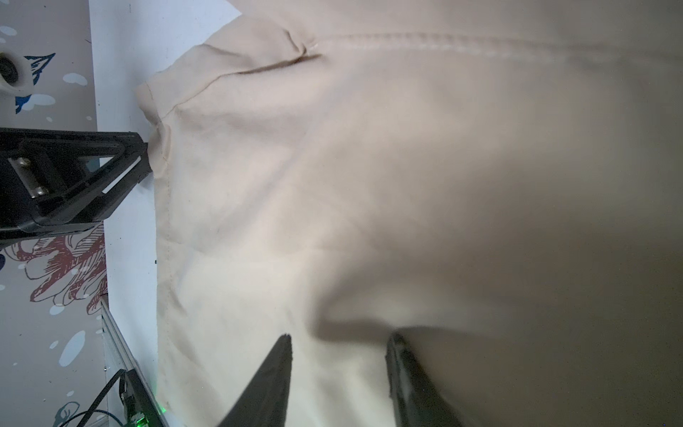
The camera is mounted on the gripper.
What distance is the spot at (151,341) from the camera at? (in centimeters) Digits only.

30.3

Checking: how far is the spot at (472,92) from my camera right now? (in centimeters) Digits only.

6.4

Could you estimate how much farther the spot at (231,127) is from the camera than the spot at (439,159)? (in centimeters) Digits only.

5.6

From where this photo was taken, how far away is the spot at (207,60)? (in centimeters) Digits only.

13.4

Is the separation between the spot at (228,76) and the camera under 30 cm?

yes

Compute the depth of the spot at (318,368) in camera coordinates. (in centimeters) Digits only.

10.9

